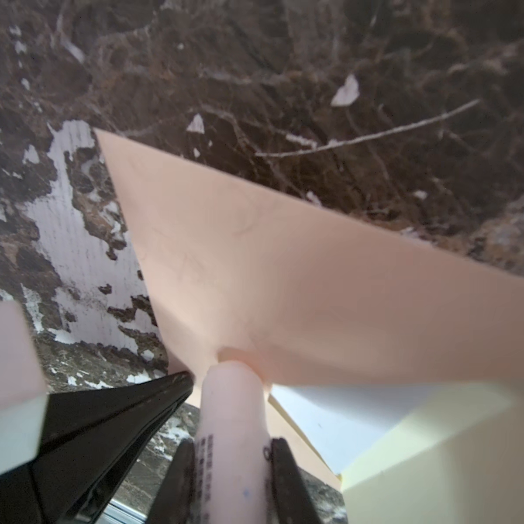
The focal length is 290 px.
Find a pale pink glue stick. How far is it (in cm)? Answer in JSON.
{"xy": [232, 494], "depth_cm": 7.4}
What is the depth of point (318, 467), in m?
0.166
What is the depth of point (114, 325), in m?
0.176
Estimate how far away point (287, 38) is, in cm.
9.0
